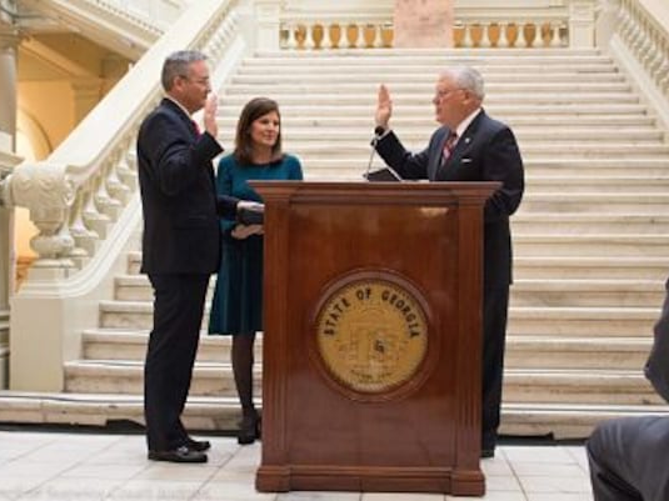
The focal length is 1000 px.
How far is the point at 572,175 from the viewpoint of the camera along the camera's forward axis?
7.35m

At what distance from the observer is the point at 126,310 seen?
18.6 feet

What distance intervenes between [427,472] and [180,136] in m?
1.65

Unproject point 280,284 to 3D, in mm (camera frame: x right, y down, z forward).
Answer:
(-193, 121, 3600)

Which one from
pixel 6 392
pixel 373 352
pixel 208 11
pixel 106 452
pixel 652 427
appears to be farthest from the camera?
pixel 208 11

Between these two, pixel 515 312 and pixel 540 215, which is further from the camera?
pixel 540 215

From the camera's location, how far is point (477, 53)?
10681 millimetres

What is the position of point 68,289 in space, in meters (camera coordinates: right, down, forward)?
(-1.41, 0.21, 5.30)

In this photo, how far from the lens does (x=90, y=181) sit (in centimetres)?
585

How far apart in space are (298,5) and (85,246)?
7815mm

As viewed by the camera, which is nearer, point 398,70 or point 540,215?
point 540,215

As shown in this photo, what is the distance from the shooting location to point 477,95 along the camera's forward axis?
4.24 metres

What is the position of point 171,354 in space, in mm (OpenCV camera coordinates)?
(-667, 426, 4103)

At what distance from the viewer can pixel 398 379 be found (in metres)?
3.62

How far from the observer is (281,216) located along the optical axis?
3596 mm

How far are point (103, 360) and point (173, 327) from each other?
1433 mm

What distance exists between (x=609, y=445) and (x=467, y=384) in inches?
48.1

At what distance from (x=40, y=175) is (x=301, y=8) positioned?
27.1 feet

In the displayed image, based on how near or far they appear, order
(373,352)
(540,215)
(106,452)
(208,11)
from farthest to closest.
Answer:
(208,11), (540,215), (106,452), (373,352)

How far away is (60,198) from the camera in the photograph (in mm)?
5145

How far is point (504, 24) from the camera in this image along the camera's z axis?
42.2 feet

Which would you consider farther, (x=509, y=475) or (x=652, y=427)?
(x=509, y=475)

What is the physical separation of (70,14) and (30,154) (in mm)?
4265
